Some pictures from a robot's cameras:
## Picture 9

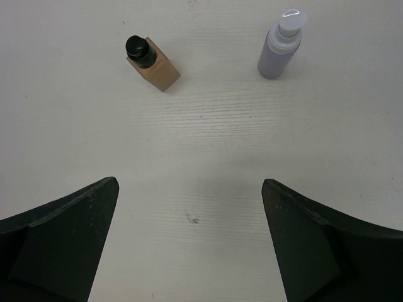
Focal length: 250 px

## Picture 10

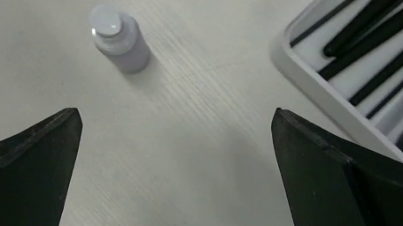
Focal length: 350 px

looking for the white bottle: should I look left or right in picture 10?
Left
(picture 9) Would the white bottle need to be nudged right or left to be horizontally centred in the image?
Left
